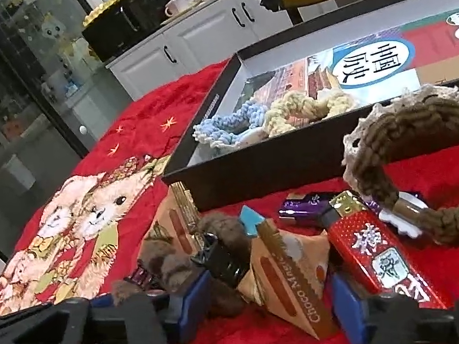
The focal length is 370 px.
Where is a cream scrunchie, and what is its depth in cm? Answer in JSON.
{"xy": [297, 104], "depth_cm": 27.0}
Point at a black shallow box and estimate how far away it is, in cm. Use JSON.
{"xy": [220, 179], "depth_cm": 24.7}
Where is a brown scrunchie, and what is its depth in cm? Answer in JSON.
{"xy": [436, 115], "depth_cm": 13.6}
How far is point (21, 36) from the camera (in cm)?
159.6
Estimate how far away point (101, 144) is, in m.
0.613
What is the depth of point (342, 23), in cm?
35.8
